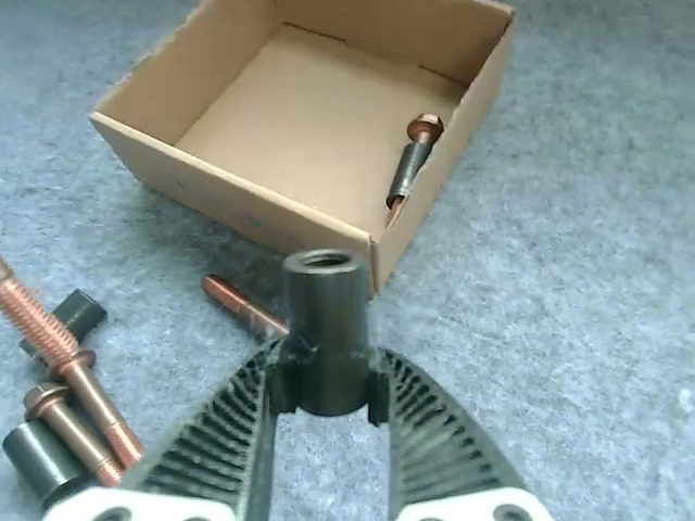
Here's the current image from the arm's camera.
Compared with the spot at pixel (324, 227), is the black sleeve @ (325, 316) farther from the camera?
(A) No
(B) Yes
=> (A)
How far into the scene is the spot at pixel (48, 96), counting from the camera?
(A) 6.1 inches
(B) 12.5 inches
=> (B)
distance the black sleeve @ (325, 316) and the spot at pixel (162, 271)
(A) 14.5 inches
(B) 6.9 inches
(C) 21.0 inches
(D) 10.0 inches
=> (B)
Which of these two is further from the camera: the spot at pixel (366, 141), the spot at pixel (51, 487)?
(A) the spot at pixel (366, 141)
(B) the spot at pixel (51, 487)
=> (A)
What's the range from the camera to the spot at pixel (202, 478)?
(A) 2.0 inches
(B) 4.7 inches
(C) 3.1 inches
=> (C)
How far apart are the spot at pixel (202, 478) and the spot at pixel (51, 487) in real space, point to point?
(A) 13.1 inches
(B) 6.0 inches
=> (B)
